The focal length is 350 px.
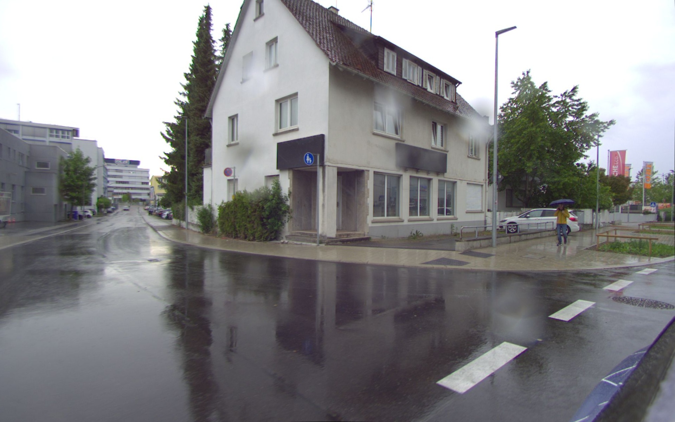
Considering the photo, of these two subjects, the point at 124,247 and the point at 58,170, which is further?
the point at 58,170

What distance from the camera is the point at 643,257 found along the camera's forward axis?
11449mm

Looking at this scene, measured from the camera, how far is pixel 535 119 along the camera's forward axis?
85.6 feet

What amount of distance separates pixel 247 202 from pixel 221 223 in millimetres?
3261

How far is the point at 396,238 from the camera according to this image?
15.3 meters

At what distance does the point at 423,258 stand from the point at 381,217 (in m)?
5.19

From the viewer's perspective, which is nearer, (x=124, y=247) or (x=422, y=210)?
(x=124, y=247)

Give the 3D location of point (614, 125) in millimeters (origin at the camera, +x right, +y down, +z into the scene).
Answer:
(19850, -5548, 24648)

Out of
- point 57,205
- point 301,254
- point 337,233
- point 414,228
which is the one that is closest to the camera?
point 301,254

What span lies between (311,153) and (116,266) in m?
6.71

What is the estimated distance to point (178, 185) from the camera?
28.7 meters

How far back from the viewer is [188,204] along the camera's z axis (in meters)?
23.7

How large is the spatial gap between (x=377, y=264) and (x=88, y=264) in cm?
783

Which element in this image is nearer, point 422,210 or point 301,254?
point 301,254

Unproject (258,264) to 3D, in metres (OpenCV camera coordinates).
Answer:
(-3.09, 2.31, 14.57)

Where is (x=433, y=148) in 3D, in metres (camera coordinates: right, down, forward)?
(5.18, -2.90, 17.98)

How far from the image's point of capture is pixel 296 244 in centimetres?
1313

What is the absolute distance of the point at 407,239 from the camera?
1497cm

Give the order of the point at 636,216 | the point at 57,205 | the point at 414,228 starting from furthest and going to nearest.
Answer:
the point at 636,216 → the point at 57,205 → the point at 414,228

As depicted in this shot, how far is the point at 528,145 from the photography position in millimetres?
25529

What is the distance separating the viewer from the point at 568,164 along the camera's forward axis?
25.6 metres

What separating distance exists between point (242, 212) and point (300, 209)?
2.64 metres

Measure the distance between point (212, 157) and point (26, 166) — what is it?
40.7 m
